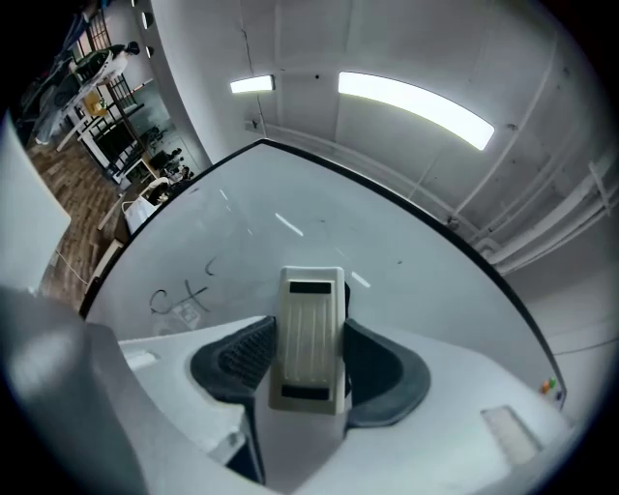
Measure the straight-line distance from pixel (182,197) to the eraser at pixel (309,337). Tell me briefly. A string stretched from pixel (182,197) to the eraser at pixel (309,337) would measure 13.4 inches.
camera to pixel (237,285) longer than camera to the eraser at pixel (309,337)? yes
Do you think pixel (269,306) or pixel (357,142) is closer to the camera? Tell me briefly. Between pixel (357,142) and pixel (269,306), the nearer to the camera turns out to be pixel (269,306).
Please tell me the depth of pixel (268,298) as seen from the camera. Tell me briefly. Pixel (268,298) is at a depth of 5.4 inches.
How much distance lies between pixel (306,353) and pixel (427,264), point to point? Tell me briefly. distance from pixel (306,353) to pixel (427,264) is roughly 6.3 inches
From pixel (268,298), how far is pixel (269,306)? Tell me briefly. Measured in 3D, the distance from pixel (268,298) to pixel (269,306) is 0.3 inches.
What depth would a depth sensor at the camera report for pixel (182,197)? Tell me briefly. Pixel (182,197) appears at a camera distance of 9.3 inches.
